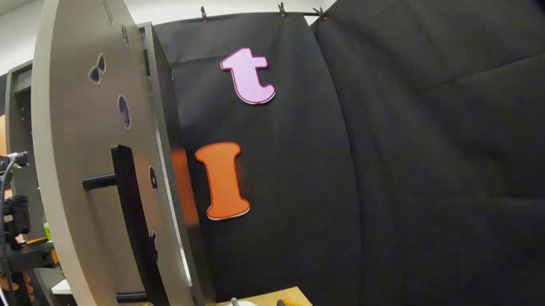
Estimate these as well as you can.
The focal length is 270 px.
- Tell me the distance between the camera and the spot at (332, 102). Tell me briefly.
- About 109.0 cm from the camera.
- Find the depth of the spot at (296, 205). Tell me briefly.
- Maybe 96.9 cm.
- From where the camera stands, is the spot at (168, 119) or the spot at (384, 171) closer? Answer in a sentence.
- The spot at (168, 119) is closest.
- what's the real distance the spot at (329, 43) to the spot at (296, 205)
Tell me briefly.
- About 86.2 cm, straight-line.
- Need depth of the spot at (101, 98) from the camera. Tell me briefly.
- About 20.0 cm from the camera.
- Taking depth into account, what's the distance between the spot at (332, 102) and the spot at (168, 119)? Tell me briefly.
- Roughly 77.7 cm.
